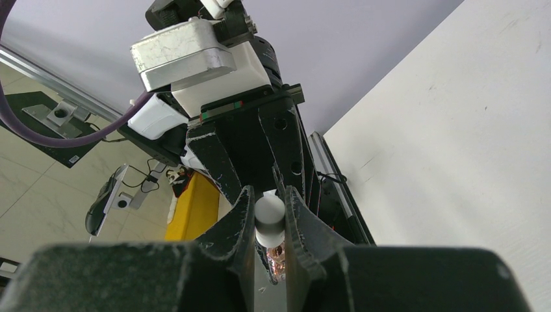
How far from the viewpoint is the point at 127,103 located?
0.71 metres

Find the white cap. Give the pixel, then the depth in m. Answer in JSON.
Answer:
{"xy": [269, 218], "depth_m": 0.131}

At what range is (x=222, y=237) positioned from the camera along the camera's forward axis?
8.1cm

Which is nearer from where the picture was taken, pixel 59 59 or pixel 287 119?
pixel 287 119

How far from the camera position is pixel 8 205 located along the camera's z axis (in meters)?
2.02

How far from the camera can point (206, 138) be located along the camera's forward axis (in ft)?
0.57

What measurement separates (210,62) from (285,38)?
1.974ft

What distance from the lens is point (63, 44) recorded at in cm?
62.8

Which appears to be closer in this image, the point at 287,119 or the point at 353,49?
the point at 287,119

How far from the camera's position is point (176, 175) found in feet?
10.59

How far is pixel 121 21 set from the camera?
2.003ft

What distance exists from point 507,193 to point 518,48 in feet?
0.87

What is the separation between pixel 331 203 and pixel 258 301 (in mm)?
276

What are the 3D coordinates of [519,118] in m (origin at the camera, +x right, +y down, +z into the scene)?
(0.352, -0.057, 0.401)

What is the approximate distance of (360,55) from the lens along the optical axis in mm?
714

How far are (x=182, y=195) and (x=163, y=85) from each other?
10.317ft

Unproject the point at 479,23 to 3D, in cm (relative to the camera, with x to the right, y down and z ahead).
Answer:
(40.7, -26.9, 55.6)
